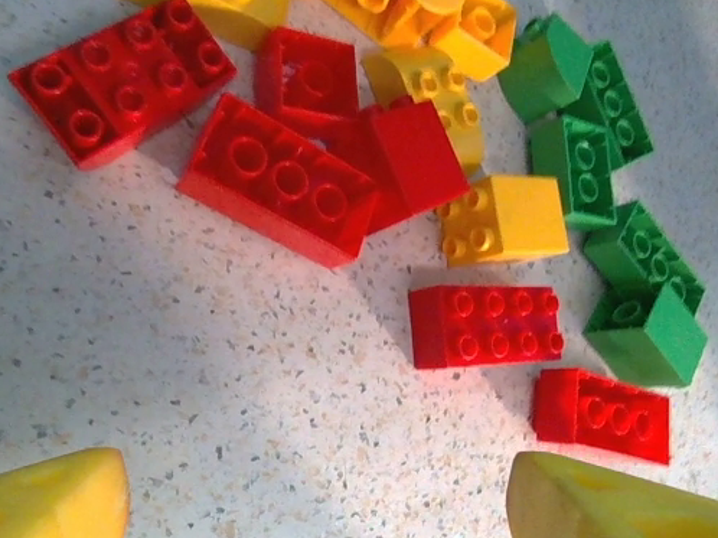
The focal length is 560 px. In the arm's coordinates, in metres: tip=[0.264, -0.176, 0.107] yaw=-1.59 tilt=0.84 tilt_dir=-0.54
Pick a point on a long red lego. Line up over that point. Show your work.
Long red lego: at (400, 144)
Where the gripper would land: (169, 445)
Error right in the image ≈ 0.065 m
Error up in the image ≈ 0.101 m
Image right, in the arm's axes = (cos(yaw), sin(yaw)) = (cos(-1.59), sin(-1.59)) = (-0.019, -1.000)
Image up, in the arm's axes = (-sin(yaw), cos(yaw)) = (1.000, -0.019)
Move = error right × image right + error up × image up = 0.065 × (-0.019, -1.000) + 0.101 × (1.000, -0.019) = (0.100, -0.067) m
Goal = tip + move = (0.264, -0.176) + (0.100, -0.067) = (0.364, -0.243) m
Distance to move = √(0.100² + (-0.067)²) = 0.120 m
Already lined up (within 0.02 m)? 0.120 ≥ 0.02, so no
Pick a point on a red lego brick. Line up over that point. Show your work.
Red lego brick: at (121, 84)
Where the gripper would land: (169, 445)
Error right in the image ≈ -0.027 m
Error up in the image ≈ 0.107 m
Image right, in the arm's axes = (cos(yaw), sin(yaw)) = (cos(-1.59), sin(-1.59)) = (-0.019, -1.000)
Image up, in the arm's axes = (-sin(yaw), cos(yaw)) = (1.000, -0.019)
Move = error right × image right + error up × image up = -0.027 × (-0.019, -1.000) + 0.107 × (1.000, -0.019) = (0.108, 0.025) m
Goal = tip + move = (0.264, -0.176) + (0.108, 0.025) = (0.372, -0.151) m
Distance to move = √(0.108² + 0.025²) = 0.111 m
Already lined up (within 0.02 m)? 0.111 ≥ 0.02, so no
